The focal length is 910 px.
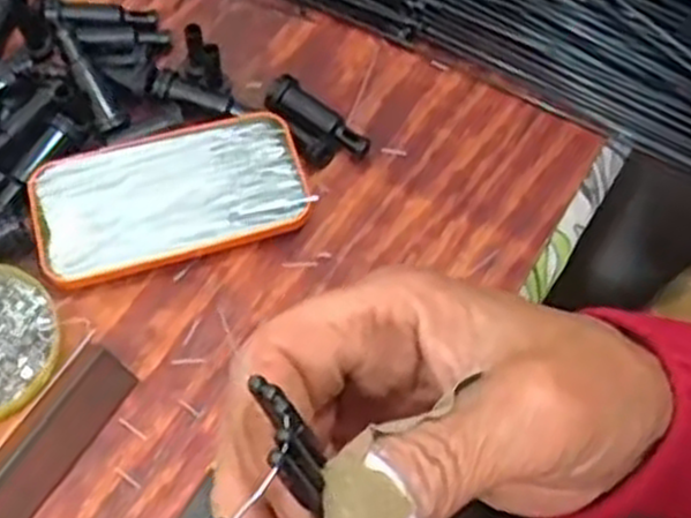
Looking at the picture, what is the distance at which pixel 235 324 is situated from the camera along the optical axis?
0.484 meters

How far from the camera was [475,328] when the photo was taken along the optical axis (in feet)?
0.769

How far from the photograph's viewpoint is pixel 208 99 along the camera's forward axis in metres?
0.533

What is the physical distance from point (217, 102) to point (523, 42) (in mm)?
198

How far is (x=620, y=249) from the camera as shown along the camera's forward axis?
3.699ft

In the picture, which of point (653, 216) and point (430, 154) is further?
point (653, 216)

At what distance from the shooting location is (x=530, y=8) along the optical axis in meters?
0.582

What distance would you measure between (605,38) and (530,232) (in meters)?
0.148

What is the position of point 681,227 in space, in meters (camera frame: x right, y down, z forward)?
(0.402, -0.038, 1.082)

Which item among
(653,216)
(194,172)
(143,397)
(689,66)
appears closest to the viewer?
(143,397)

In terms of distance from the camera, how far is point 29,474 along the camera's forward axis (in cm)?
44.0

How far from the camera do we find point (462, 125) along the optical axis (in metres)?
0.547

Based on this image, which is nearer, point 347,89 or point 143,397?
point 143,397

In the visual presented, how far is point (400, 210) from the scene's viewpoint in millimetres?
519

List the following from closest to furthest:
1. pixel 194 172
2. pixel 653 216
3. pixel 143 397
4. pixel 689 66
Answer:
pixel 143 397 → pixel 194 172 → pixel 689 66 → pixel 653 216

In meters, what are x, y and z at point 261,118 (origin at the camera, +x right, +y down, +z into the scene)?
(-0.048, -0.081, 0.520)

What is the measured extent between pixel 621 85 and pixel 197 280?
286 millimetres

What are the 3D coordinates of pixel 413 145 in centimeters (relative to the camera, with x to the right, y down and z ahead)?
(4.1, -6.7, 53.8)

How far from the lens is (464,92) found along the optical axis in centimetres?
56.1

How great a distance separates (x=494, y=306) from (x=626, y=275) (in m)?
0.971

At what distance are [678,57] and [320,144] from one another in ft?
0.766

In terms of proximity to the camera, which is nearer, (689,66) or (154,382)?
(154,382)

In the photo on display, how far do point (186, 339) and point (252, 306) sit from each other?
0.128 ft
